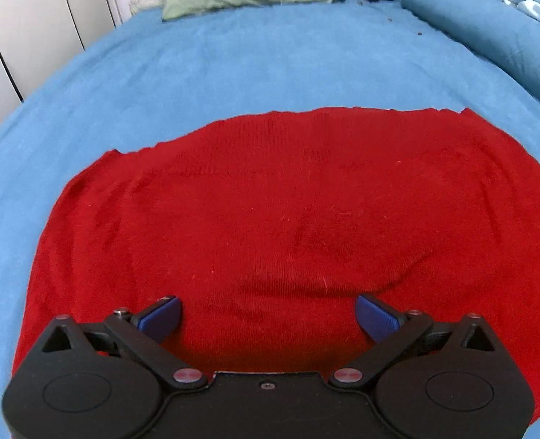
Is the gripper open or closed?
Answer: Open
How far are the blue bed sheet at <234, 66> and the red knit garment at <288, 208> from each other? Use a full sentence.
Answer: Measured in 3D, the distance from the blue bed sheet at <234, 66> to the red knit garment at <288, 208> is 26.2 centimeters.
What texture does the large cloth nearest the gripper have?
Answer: Fine ribbed knit
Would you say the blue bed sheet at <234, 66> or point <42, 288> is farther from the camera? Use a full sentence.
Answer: Comparing point <42, 288> and the blue bed sheet at <234, 66>, the more distant object is the blue bed sheet at <234, 66>.
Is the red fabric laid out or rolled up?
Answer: Laid out, slightly wrinkled
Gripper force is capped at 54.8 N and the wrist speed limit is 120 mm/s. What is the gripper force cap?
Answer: The gripper force is capped at 54.8 N.
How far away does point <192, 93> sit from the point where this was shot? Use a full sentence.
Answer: Measured from the camera, point <192, 93> is 27.9 centimeters away.
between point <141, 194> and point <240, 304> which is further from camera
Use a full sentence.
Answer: Of point <141, 194> and point <240, 304>, the one with the larger depth is point <141, 194>.
